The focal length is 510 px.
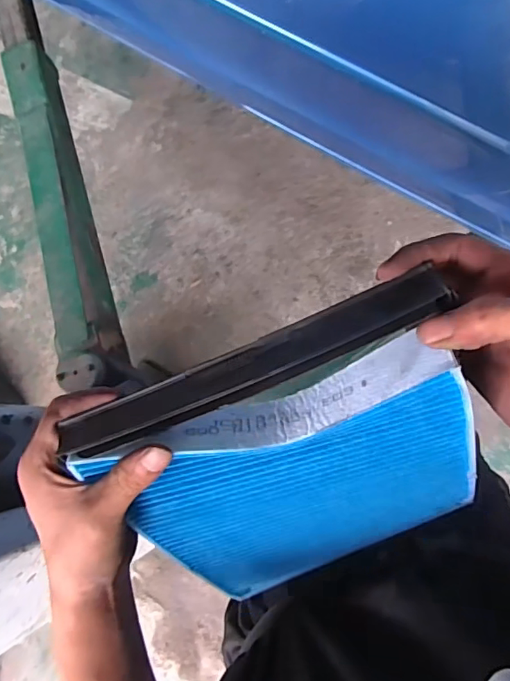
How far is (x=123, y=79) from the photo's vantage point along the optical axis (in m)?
1.675

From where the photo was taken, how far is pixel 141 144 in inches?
62.96

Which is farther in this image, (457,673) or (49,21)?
(49,21)

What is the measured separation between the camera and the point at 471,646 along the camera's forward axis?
27.8 cm

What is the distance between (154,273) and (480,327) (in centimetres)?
139.6

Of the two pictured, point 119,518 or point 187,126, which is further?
point 187,126

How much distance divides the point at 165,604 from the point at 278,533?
128.6 centimetres

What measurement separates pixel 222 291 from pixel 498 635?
4.246 ft

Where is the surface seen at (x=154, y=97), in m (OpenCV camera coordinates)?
(-0.313, -0.759, 1.639)

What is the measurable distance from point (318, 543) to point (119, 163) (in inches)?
58.72

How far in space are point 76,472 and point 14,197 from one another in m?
1.636

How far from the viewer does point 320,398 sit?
27.0cm

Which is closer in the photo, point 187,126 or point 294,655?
point 294,655

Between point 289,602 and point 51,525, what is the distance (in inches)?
9.09

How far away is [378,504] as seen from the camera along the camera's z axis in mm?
345

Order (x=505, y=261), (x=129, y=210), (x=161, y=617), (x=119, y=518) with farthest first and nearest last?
(x=129, y=210)
(x=161, y=617)
(x=119, y=518)
(x=505, y=261)

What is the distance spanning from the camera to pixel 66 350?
1011 millimetres

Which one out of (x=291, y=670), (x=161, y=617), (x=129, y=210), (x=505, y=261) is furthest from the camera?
(x=129, y=210)

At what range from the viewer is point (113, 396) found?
28.5cm

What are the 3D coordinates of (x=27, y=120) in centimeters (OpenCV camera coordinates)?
(-50.9, -48.9, 117.1)

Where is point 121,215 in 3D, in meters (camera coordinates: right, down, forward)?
(-0.405, -0.378, 1.575)

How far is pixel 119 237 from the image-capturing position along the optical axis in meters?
1.573

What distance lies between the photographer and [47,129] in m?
1.154
